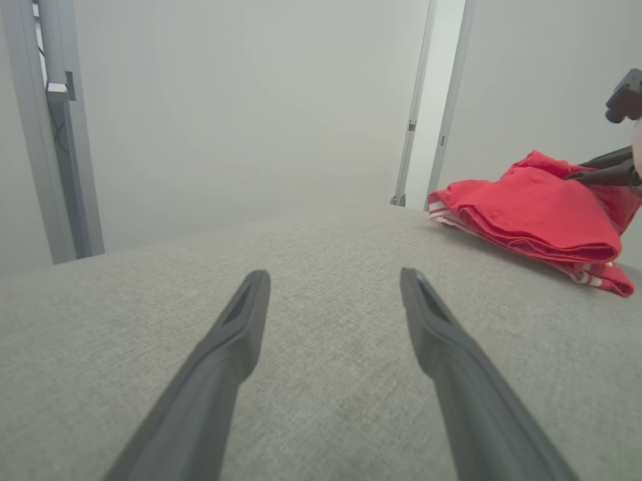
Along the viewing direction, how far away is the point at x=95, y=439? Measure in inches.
About 4 in.
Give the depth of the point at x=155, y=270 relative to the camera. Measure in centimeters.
About 21 cm.
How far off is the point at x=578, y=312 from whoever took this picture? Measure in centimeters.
About 20 cm.
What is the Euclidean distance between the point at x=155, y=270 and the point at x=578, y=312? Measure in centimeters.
About 28 cm.
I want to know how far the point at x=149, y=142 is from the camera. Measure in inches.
About 20 in.
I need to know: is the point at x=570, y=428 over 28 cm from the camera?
No.
